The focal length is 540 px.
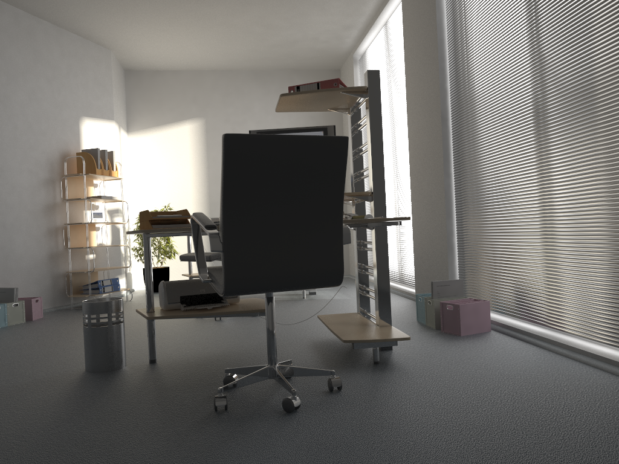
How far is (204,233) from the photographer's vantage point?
2.86 m

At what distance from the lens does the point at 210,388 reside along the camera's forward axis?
7.88 feet

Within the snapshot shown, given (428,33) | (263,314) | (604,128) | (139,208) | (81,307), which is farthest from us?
(139,208)

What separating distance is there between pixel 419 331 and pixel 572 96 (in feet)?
5.43

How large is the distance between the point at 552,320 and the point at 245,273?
1855 millimetres

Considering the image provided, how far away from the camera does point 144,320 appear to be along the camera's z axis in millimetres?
4509

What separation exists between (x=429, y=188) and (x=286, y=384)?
2781 millimetres

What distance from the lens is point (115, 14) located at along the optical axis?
18.0 ft

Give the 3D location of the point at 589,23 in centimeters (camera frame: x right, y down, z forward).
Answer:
(132, -98, 252)

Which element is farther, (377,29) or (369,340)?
(377,29)

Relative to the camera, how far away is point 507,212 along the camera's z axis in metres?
3.36

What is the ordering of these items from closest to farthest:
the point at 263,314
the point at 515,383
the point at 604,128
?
1. the point at 515,383
2. the point at 604,128
3. the point at 263,314

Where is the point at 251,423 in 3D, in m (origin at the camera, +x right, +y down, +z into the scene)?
(-0.21, 0.69, 1.94)

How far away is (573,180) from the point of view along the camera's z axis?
8.82 ft

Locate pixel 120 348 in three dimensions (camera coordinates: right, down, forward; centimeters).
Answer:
(-101, 62, 286)

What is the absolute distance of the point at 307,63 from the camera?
7354 mm

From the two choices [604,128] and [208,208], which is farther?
[208,208]

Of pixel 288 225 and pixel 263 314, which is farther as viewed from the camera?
pixel 263 314

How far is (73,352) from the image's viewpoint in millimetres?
3337

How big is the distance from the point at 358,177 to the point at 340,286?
10.4ft

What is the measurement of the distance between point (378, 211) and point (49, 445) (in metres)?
1.91

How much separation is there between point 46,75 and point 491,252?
186 inches

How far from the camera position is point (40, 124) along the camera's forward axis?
17.8 ft
